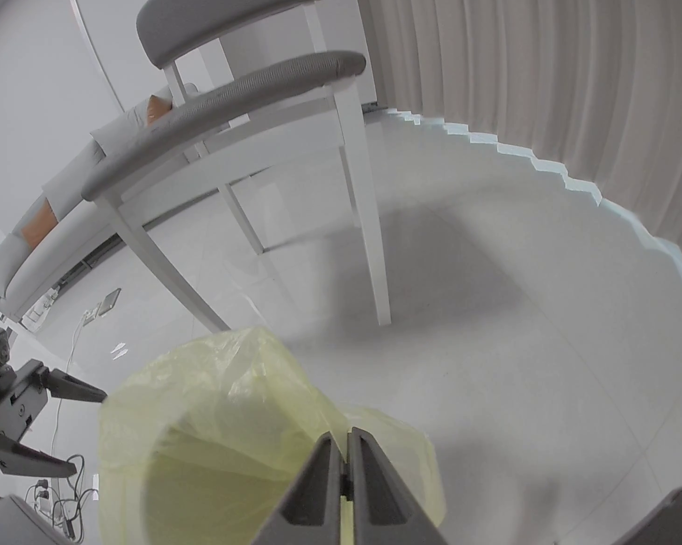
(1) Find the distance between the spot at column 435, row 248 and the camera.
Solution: 62 cm
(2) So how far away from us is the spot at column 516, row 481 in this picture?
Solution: 23 cm
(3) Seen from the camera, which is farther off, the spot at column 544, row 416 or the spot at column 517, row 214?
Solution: the spot at column 517, row 214
